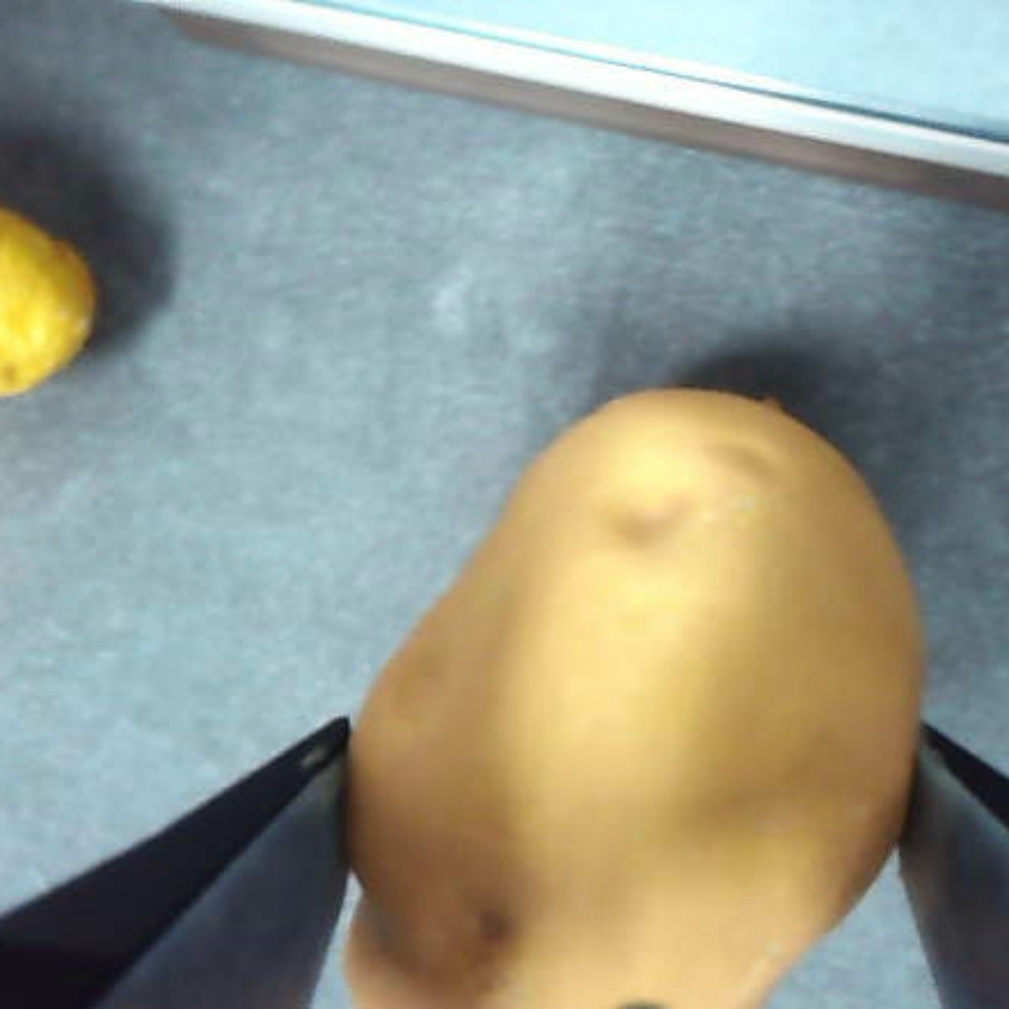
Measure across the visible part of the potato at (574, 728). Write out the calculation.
True span ≈ 5.5 cm
Endpoints: (423, 619), (839, 918)
Span in the image = √((839 − 423)² + (918 − 619)²) = 512 px
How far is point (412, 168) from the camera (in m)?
0.165
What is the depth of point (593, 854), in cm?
9.4
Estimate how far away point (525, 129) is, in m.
0.161
